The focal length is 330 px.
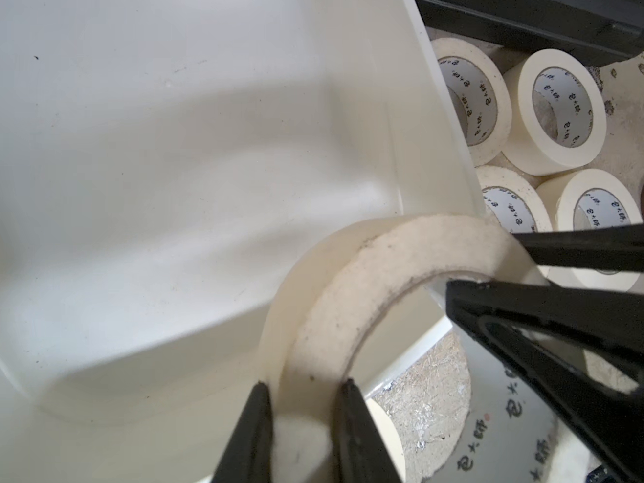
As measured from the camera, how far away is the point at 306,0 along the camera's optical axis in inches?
11.33

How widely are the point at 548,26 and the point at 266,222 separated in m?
0.331

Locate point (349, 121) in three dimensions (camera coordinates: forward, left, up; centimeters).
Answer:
(29.1, -2.5, 10.1)

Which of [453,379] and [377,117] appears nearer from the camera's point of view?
[377,117]

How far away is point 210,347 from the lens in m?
0.245

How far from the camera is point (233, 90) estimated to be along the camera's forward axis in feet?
0.867

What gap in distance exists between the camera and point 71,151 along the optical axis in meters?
0.225

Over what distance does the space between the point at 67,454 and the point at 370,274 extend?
20.5 centimetres

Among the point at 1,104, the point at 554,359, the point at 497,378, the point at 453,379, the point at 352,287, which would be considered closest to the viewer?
the point at 352,287

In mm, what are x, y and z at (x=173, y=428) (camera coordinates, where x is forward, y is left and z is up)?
(202, 90, -105)

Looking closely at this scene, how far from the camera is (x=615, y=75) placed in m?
0.421

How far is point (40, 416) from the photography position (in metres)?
0.194

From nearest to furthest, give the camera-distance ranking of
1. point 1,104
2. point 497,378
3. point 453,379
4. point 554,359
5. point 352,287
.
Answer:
point 352,287 → point 554,359 → point 497,378 → point 1,104 → point 453,379

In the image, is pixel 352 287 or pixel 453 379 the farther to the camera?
pixel 453 379

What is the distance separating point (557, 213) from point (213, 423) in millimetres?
335

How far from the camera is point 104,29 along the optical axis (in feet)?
0.777

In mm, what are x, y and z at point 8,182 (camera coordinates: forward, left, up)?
(212, 213, 38)

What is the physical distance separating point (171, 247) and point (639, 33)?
1.587 feet

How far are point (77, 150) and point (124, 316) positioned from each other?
117 mm

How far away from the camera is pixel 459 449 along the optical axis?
136mm

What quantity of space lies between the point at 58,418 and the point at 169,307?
3.29 inches

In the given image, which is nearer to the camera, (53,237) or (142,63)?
(53,237)

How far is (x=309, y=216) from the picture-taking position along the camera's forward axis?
27.6 cm
